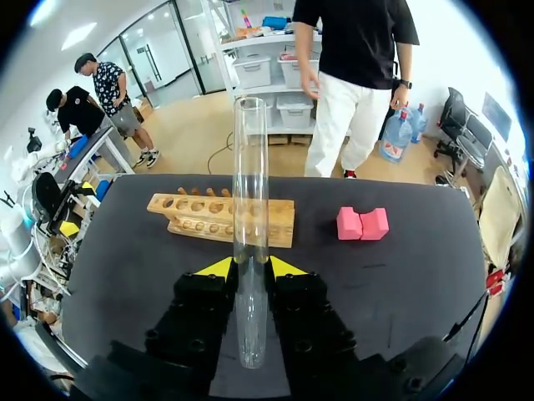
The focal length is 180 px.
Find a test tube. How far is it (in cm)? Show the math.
Location: (251, 160)
Edge pixels: (234, 233), (267, 233)
Span in pixels = 267 - 234 = 33 px
Real span ~ 2.0 cm
Depth = focal length * real span / span in pixels = 180 * 2.0 / 33 = 10.9 cm
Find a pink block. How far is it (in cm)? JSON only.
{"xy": [349, 223], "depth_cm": 24.2}
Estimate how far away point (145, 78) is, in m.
2.999
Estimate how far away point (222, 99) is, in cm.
264.3
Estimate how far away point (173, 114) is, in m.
2.742
